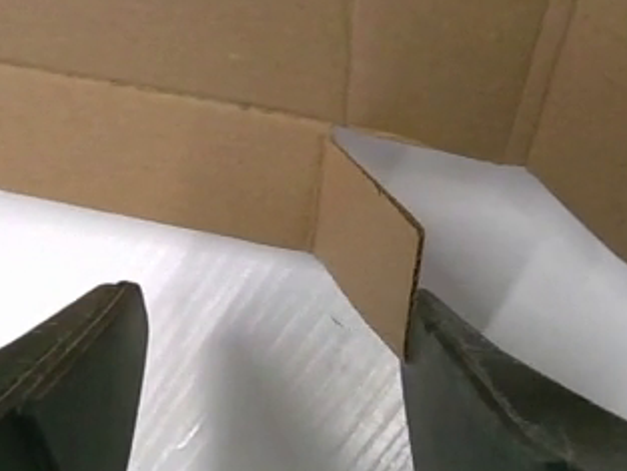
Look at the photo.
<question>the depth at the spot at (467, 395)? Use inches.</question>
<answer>Its depth is about 3.6 inches.</answer>
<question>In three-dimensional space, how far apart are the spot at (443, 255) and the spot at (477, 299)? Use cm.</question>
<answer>That's roughly 1.2 centimeters.</answer>
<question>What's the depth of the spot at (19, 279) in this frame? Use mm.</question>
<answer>Close to 199 millimeters.</answer>
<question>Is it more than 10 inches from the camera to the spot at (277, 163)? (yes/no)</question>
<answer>no</answer>
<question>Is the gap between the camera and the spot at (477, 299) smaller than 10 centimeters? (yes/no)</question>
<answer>no</answer>
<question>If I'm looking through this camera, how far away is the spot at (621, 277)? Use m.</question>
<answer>Its depth is about 0.160 meters.</answer>
